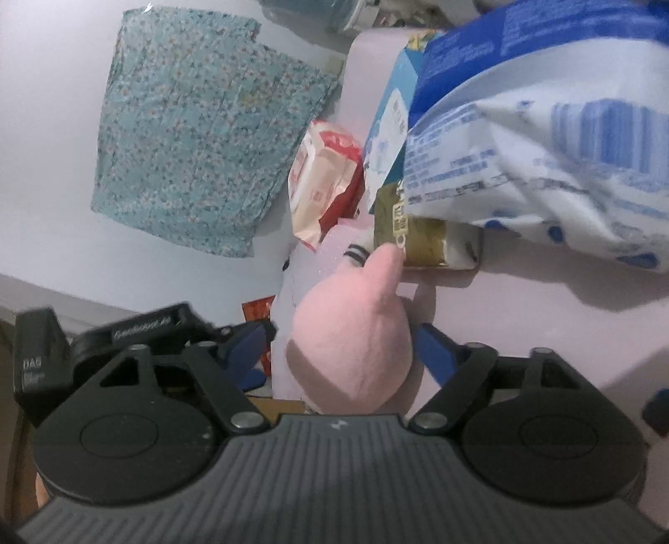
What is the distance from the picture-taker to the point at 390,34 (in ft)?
0.875

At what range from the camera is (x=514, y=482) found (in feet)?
0.114

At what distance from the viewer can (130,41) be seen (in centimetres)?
101.9

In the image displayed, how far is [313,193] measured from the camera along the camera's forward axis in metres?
0.285

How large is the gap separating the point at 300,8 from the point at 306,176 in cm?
119.7

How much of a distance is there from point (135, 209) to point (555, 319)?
1.958 m

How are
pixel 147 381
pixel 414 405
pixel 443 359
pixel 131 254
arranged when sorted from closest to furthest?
pixel 147 381, pixel 443 359, pixel 414 405, pixel 131 254

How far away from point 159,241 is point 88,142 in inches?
31.08

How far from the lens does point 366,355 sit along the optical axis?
0.126 m

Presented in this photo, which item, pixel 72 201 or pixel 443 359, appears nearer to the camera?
pixel 443 359

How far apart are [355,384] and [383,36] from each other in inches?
13.12

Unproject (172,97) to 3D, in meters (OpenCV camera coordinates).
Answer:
(-0.813, -0.777, 1.258)

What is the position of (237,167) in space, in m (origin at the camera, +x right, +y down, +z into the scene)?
(-0.520, -0.455, 1.540)

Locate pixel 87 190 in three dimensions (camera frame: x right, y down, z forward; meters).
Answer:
(-1.521, -0.395, 1.438)

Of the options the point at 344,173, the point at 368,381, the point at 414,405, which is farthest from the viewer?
the point at 344,173

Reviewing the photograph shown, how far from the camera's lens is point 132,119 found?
1.271m

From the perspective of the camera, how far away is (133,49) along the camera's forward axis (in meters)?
1.050

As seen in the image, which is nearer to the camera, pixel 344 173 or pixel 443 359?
pixel 443 359

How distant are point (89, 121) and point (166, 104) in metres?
0.535

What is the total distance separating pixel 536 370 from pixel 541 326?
1.25 inches

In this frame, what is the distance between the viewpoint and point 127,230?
1683mm

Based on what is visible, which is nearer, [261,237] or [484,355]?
[484,355]

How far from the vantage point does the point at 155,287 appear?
1.496 meters
